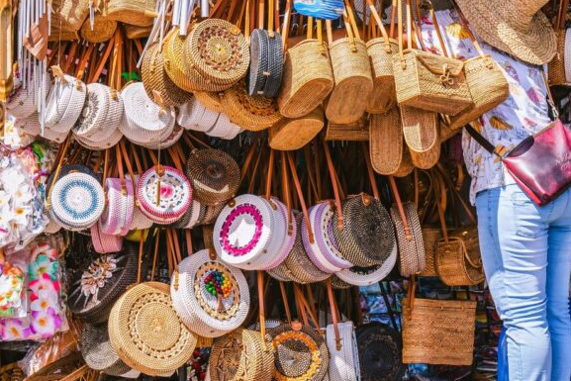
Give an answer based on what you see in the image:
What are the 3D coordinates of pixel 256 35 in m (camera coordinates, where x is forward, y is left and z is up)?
(5.15, 0.11, 0.57)

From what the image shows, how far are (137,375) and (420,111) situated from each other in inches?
66.6

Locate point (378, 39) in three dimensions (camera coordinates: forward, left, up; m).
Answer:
(5.31, -0.35, 0.58)

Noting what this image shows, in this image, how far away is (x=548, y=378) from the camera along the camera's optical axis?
16.2ft

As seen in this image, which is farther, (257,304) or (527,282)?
(257,304)

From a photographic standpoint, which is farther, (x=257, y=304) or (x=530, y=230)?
(x=257, y=304)

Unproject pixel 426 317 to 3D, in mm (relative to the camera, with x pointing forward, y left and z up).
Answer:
(5820, -587, -530)

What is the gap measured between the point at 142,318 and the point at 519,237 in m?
1.57

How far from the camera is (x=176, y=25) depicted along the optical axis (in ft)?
16.7

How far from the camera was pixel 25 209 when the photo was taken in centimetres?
551

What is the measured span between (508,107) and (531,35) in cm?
46

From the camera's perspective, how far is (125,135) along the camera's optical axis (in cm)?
551

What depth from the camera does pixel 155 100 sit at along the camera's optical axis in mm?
5421

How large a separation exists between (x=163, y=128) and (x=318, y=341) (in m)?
1.10

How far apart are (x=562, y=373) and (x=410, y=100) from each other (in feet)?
3.76

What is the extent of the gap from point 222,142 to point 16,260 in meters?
1.01

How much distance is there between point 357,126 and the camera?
5.51 m

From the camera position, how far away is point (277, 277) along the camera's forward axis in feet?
18.9

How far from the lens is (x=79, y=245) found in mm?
6015

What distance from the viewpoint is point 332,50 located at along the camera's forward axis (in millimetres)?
5213
